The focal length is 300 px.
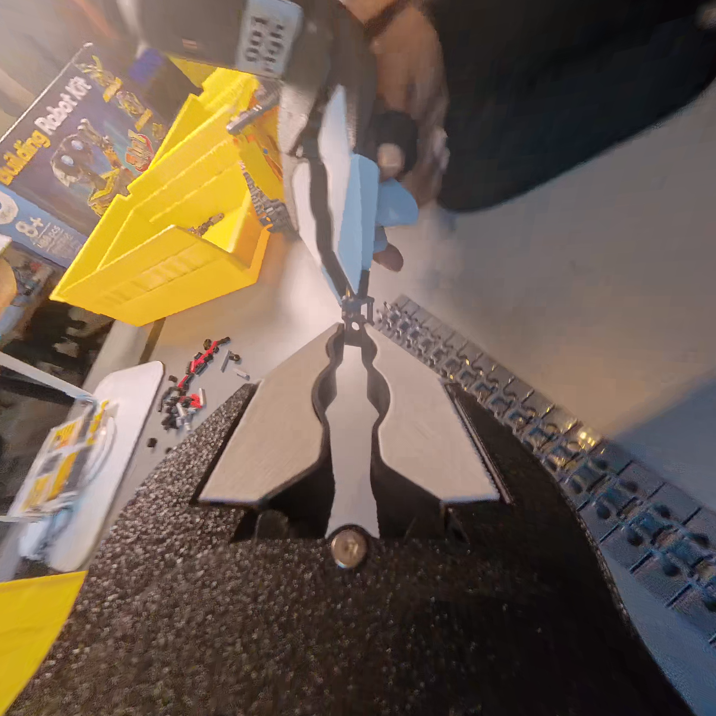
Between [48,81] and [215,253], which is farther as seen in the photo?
[48,81]

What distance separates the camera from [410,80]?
0.583 ft

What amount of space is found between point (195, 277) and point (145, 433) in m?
0.187

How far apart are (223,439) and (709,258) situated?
0.236 metres

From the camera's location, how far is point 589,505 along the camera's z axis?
5.35 inches

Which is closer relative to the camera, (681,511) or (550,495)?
(550,495)

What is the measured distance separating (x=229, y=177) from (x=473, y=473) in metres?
0.516

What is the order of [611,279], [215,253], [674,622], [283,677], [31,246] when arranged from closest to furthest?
[283,677], [674,622], [611,279], [215,253], [31,246]

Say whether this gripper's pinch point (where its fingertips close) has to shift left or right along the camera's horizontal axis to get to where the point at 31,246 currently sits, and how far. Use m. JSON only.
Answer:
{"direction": "left", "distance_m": 0.478}

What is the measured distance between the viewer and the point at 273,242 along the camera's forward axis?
0.380 metres

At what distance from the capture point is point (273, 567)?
4.9cm

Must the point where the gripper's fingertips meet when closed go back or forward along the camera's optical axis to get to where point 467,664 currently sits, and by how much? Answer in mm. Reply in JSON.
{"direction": "back", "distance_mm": 112}

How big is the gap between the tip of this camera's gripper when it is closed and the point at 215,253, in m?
0.232

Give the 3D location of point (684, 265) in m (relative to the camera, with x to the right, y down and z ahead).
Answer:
(0.169, -0.048, 0.156)

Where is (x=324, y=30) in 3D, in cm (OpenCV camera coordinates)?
(-1.7, -16.6, 15.3)

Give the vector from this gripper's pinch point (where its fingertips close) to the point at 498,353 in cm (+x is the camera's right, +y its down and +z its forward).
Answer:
(8.6, 1.2, 3.2)

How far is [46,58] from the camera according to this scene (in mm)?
445

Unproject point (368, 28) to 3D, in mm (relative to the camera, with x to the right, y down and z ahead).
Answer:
(6, -178, 163)

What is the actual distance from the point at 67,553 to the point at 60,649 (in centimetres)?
39.1

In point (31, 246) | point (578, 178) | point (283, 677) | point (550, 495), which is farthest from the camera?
point (31, 246)

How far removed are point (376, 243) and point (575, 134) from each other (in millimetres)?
152

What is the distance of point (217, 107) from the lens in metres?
0.545

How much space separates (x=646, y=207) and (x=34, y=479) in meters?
0.729

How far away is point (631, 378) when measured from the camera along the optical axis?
14.8cm

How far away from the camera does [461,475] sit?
0.069m

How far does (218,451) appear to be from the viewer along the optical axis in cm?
7.4

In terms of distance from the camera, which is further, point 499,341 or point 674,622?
point 499,341
